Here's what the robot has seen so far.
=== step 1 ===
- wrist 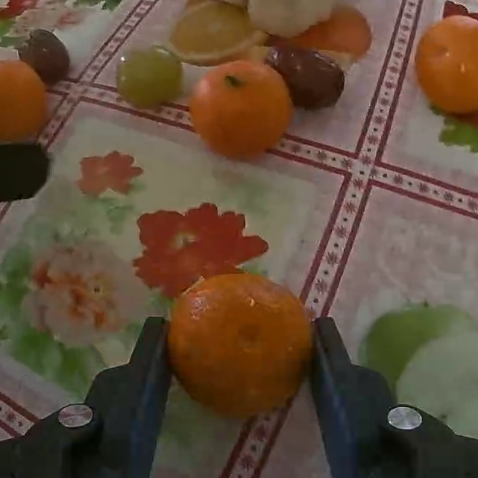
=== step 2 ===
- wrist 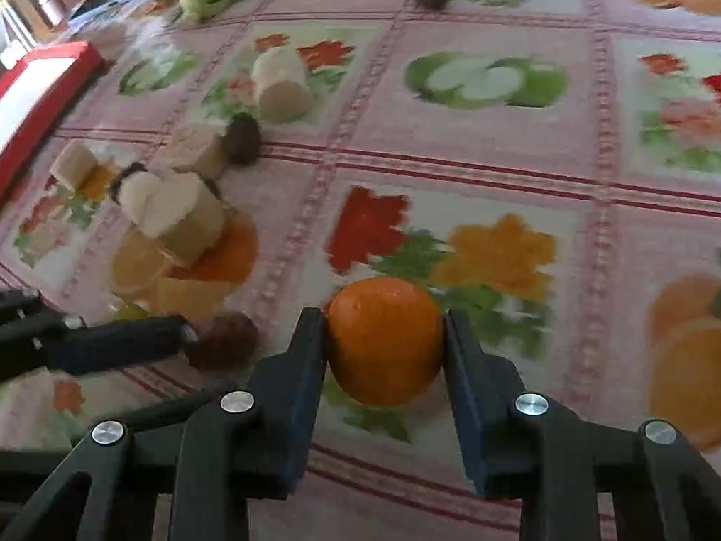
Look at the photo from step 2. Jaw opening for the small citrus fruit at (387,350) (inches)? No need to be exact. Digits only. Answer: 1
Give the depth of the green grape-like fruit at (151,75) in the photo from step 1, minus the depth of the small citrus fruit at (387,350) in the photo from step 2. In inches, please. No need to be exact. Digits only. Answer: 2
